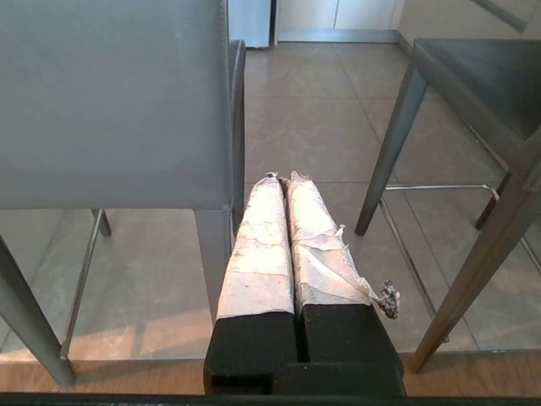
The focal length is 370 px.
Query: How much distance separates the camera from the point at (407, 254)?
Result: 1.079 m, roughly.
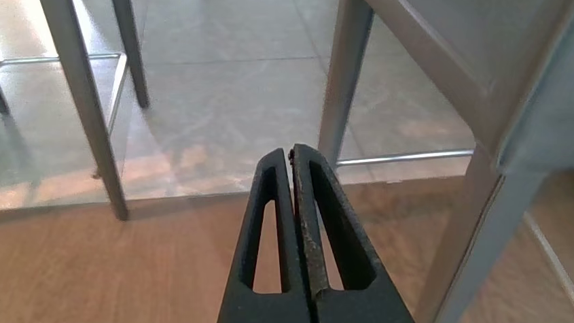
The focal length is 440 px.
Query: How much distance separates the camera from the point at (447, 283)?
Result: 0.410 m, roughly.
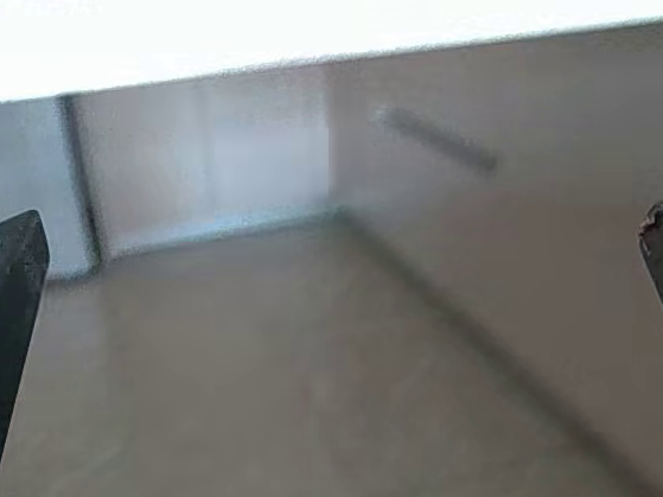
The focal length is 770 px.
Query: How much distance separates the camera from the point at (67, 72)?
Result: 0.313 m, roughly.
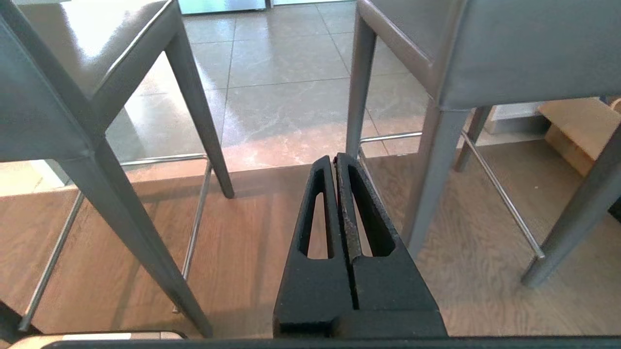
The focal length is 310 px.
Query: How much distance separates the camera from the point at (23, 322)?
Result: 0.609 m, roughly.
